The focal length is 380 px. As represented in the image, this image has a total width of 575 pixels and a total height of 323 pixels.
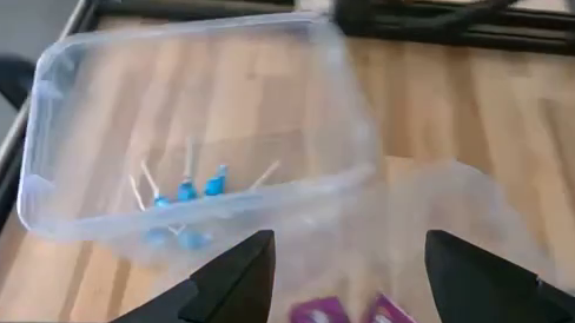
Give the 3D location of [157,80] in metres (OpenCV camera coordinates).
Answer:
(-0.168, -0.104, 0.518)

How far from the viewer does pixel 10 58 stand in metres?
0.477

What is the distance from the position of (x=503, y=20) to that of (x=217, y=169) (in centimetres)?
47.7

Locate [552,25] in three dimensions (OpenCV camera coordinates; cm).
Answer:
(40.6, -21.0, 55.8)

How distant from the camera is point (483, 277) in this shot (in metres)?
0.071

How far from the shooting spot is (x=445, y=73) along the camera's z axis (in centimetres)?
52.8

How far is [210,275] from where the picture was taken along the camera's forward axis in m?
0.075

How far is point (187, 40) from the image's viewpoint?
0.369 m

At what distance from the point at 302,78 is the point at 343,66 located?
17.3cm

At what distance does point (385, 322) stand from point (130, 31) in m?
0.357

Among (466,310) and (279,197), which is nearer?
(466,310)

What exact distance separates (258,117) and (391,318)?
282 mm

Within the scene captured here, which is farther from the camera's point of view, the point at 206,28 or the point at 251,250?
the point at 206,28

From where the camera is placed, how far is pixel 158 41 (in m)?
0.358

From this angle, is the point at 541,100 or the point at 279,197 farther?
the point at 541,100

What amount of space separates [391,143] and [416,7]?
23.1cm

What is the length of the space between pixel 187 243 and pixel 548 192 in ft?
1.381

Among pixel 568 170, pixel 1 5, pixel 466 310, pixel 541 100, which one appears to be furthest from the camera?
pixel 1 5

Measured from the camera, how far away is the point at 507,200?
42.6 cm

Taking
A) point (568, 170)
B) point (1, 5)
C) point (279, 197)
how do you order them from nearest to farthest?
point (279, 197), point (568, 170), point (1, 5)

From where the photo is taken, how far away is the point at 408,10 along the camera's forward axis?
56.0 centimetres

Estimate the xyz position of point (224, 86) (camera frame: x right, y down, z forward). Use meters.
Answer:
(-0.081, -0.097, 0.514)

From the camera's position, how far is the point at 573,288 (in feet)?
1.222
